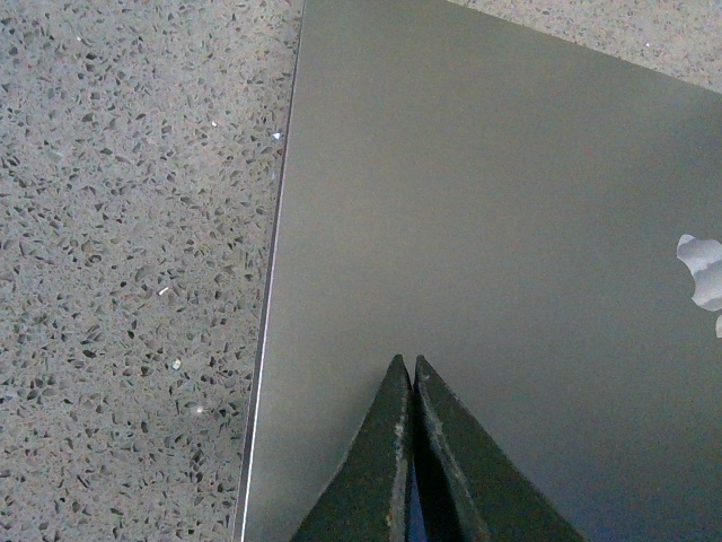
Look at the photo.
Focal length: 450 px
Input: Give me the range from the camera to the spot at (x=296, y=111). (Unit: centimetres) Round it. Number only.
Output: 14
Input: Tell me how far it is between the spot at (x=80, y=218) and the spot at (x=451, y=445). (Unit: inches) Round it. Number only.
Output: 5
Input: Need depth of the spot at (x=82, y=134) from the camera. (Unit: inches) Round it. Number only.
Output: 5
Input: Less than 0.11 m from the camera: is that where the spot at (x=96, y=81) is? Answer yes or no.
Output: No.
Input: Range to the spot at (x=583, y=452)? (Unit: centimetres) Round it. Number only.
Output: 11
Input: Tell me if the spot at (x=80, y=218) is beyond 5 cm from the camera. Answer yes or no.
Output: Yes.
